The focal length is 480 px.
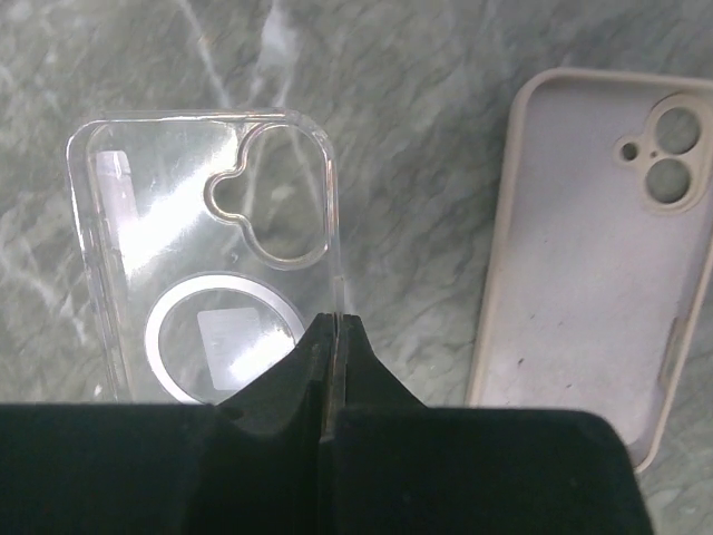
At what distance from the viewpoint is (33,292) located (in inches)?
7.97

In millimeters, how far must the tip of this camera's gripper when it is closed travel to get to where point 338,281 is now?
45

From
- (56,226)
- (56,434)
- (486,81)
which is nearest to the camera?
(56,434)

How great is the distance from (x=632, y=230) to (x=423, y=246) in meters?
0.08

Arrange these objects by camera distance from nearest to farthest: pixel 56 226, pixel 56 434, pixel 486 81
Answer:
pixel 56 434, pixel 486 81, pixel 56 226

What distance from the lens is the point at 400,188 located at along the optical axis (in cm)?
18.3

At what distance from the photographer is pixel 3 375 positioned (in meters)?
0.21

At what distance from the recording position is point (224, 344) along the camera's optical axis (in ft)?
0.65

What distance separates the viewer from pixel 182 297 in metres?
0.20

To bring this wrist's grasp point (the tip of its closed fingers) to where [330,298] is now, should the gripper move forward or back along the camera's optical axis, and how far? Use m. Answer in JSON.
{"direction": "forward", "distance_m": 0.045}

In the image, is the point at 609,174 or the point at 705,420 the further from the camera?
the point at 705,420

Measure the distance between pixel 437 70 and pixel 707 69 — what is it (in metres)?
0.09

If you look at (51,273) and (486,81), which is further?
(51,273)

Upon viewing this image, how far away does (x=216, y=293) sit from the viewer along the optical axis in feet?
0.64

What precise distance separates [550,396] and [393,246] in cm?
8.8

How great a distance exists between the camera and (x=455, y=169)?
7.08 inches

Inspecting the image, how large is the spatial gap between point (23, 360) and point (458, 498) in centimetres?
23.7

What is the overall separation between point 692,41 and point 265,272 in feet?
0.57

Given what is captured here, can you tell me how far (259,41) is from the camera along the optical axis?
0.17m

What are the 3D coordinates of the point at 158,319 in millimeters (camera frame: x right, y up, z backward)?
(-82, -21, -200)

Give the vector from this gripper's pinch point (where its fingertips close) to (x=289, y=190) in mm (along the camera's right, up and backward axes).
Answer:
(-20, 48, -36)

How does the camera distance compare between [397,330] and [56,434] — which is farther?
[397,330]

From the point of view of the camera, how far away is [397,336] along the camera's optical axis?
196 mm

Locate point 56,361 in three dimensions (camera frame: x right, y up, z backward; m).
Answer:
(-0.131, -0.041, -0.209)

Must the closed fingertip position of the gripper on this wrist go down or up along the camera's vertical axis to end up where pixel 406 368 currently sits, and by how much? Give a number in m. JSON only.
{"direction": "down", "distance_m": 0.023}

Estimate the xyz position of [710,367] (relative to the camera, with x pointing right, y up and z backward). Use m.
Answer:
(0.141, -0.040, -0.191)

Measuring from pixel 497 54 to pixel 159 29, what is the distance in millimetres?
123
